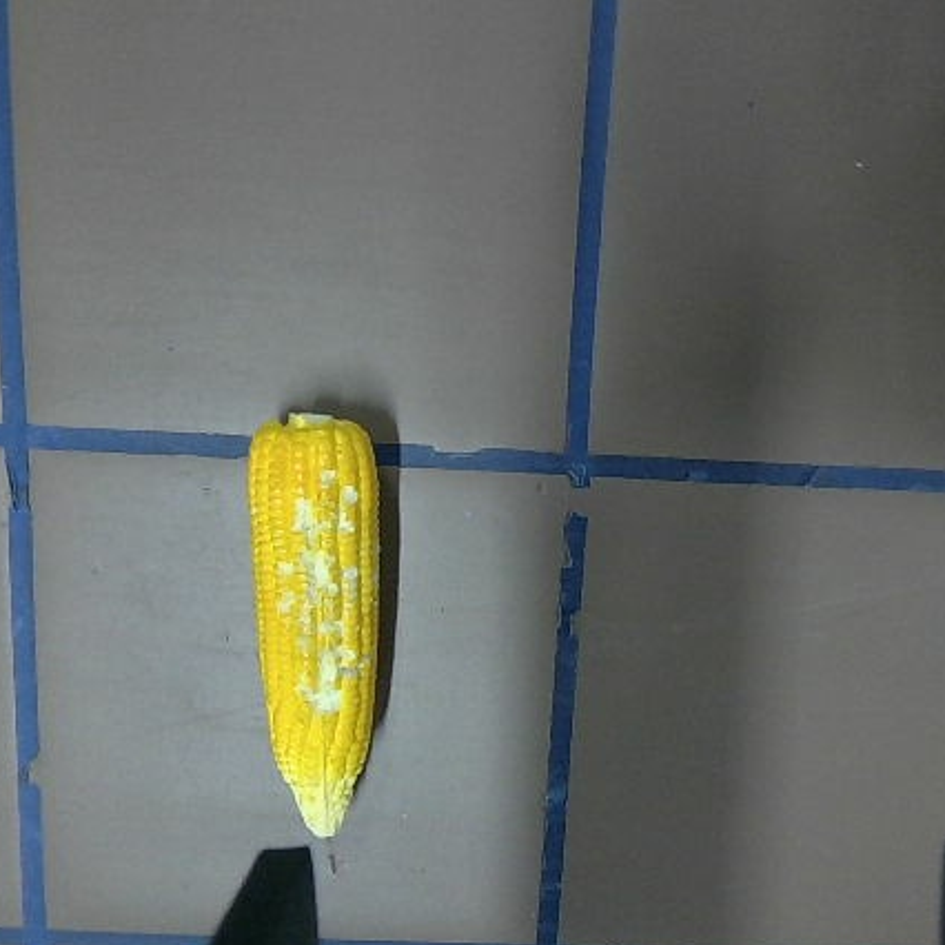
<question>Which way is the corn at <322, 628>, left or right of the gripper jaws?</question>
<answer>left</answer>
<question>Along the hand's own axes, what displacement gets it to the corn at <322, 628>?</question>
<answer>10.0 cm left, 2.2 cm down, 24.5 cm forward</answer>
